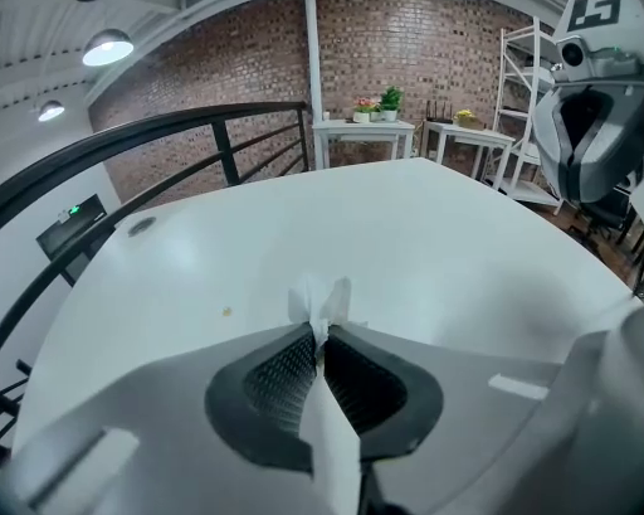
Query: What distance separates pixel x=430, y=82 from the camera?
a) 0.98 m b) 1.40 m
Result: b
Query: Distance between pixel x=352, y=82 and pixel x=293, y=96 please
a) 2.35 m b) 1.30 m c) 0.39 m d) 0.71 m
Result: d
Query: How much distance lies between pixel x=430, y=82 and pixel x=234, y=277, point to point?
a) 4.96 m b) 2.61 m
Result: b
